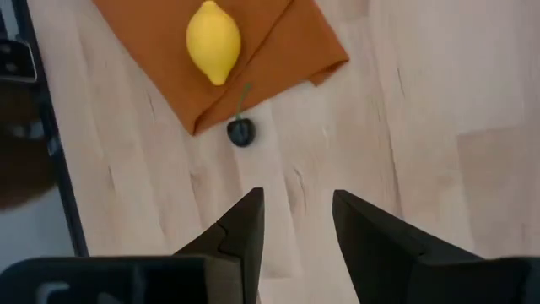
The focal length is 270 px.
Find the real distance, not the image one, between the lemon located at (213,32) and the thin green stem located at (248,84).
~52 mm
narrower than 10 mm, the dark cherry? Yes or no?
no
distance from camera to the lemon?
~212 mm
